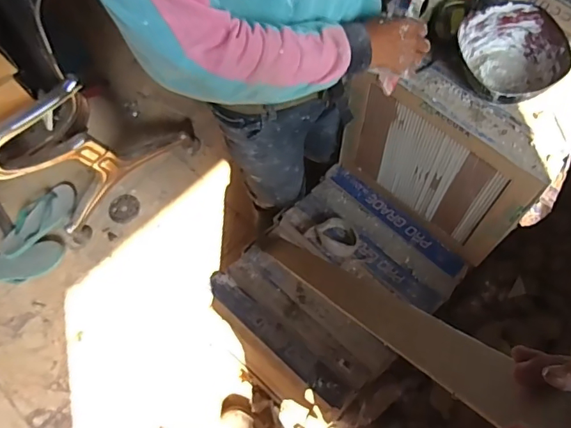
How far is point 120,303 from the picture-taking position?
167.4 centimetres

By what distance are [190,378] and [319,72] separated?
119.9 cm

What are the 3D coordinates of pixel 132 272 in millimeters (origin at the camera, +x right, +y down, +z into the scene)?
(-466, 183, 1693)

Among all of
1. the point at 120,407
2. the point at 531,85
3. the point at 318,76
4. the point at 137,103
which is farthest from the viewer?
the point at 137,103

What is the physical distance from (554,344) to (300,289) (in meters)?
0.788

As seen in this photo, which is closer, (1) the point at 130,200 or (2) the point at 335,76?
(2) the point at 335,76

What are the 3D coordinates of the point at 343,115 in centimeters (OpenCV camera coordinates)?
(11.2, -18.2, 86.3)

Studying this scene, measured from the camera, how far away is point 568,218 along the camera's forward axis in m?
1.343

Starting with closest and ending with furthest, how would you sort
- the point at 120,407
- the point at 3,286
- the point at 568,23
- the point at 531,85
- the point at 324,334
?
the point at 531,85 → the point at 568,23 → the point at 324,334 → the point at 120,407 → the point at 3,286

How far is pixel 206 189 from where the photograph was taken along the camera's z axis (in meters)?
1.694

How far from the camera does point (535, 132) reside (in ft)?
2.281

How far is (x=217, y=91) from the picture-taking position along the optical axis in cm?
53.7

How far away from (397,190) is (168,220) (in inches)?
35.75

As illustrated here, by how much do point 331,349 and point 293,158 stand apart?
0.431m

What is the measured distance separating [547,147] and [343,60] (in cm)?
36.8

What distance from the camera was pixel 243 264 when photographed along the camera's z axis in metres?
1.173

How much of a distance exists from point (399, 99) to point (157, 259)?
111.8cm

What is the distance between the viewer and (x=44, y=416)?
62.34 inches

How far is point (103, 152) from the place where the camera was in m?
1.492

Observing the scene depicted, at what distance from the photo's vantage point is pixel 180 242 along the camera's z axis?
5.530 feet

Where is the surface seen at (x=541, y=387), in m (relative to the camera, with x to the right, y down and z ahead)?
(0.171, 0.117, 0.294)

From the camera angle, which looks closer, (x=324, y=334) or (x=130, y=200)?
(x=324, y=334)

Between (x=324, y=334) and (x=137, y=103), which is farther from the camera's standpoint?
(x=137, y=103)
